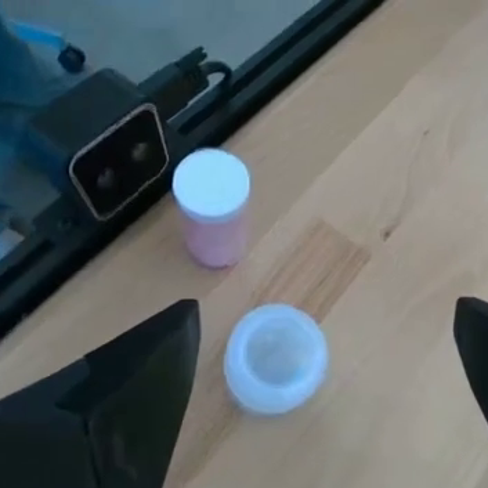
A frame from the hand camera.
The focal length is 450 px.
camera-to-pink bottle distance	0.16 metres.
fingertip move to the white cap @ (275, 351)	0.02 metres left, 0.02 metres down, 0.02 metres forward.
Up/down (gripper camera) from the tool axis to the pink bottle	Up.
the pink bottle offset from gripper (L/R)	0.04 metres left.
